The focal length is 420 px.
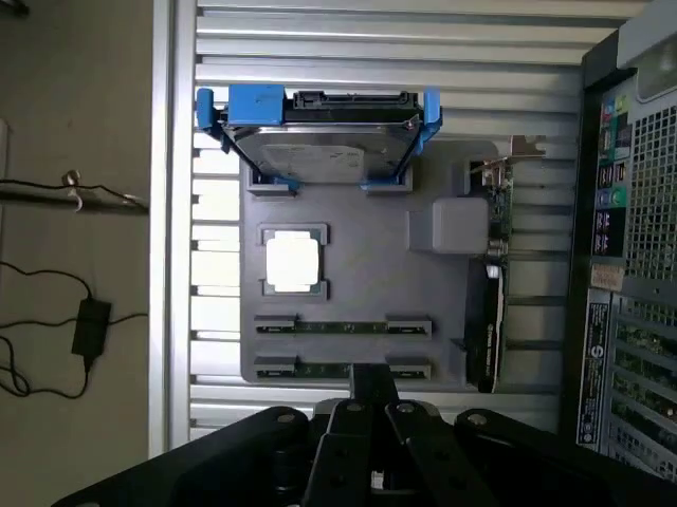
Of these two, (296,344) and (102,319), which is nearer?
(296,344)

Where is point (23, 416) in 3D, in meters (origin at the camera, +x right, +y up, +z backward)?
(-0.976, -0.494, -1.281)

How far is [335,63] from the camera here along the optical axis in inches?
14.04

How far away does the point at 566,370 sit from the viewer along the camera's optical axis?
349 mm

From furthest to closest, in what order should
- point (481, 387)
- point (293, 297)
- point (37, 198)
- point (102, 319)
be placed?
1. point (102, 319)
2. point (37, 198)
3. point (293, 297)
4. point (481, 387)

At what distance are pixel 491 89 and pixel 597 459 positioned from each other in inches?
13.20

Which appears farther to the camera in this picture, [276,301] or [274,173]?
[276,301]

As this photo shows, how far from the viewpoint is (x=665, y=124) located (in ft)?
0.865

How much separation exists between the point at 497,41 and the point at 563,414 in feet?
1.061

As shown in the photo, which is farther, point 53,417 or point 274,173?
point 53,417

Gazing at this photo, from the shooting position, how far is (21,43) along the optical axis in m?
1.255

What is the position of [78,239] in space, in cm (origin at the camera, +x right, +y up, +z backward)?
(-77.8, 5.8, -124.1)

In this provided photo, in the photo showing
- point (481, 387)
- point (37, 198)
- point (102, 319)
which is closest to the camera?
point (481, 387)

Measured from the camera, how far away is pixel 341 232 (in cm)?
34.9

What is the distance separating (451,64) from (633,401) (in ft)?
0.991

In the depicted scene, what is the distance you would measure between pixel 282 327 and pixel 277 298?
2.5 centimetres

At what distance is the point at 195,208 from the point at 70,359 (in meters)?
1.191

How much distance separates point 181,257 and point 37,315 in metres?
1.200

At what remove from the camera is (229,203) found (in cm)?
36.1

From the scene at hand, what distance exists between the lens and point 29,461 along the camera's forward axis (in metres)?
1.286

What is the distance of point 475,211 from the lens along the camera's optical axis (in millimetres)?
210

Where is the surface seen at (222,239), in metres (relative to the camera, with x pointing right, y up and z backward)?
(-0.100, 0.017, -0.362)

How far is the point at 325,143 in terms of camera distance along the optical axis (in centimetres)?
22.2
